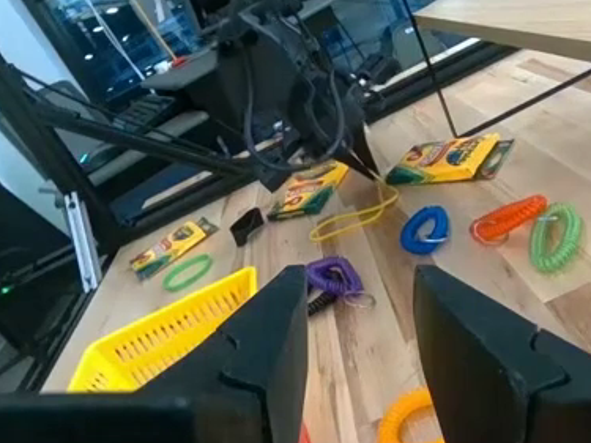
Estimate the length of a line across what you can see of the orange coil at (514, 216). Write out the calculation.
True span ≈ 5.8 cm
Edge pixels: (473, 237), (545, 201)
Apparent span = √((545 - 473)² + (237 - 201)²) = 80 px
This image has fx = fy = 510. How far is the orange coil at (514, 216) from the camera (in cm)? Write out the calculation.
Depth = focal length × true span / apparent span = 510 × 5.8 / 80 = 37.0 cm
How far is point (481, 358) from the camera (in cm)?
7.1
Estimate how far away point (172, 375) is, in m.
0.061
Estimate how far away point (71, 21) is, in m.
3.293
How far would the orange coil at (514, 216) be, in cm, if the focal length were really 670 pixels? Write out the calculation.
Depth = focal length × true span / apparent span = 670 × 5.8 / 80 = 48.6 cm
